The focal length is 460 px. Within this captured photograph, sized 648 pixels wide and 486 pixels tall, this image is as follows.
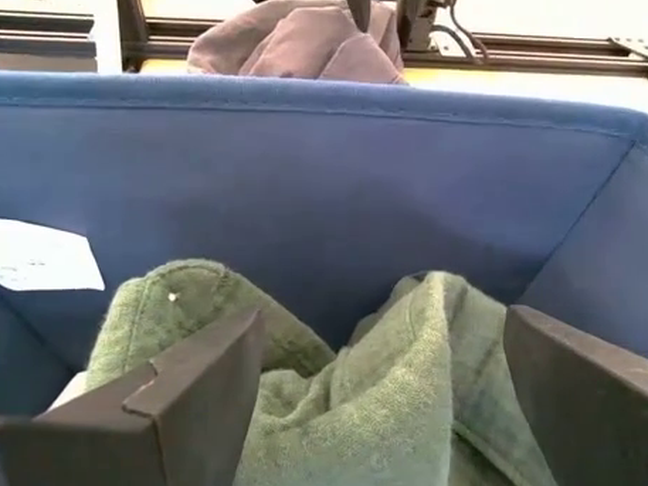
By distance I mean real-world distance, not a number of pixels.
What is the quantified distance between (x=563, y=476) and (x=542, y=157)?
0.108 m

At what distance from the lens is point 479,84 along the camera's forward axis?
610mm

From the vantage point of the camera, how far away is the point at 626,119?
0.146 metres

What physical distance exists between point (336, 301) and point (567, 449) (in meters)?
0.134

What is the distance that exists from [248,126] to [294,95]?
0.018m

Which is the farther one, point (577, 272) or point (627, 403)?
point (577, 272)

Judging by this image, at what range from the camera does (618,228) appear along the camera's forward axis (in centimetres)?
15.6

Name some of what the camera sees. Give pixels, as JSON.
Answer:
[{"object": "green cloth", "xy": [376, 376]}]

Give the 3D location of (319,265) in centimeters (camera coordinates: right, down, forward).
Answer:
(-0.2, 0.9, 19.1)

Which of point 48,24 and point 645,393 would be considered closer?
point 645,393

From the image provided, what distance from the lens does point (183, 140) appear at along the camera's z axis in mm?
148

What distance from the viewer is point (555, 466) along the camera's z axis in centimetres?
8.5

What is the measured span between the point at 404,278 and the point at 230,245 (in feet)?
0.243

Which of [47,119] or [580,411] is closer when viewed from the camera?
[580,411]

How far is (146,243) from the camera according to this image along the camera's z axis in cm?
17.8

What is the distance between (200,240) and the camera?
17.8 cm

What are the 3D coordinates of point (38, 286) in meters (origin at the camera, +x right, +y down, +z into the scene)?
(-0.116, 0.018, 0.193)

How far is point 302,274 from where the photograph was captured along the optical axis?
0.194 m
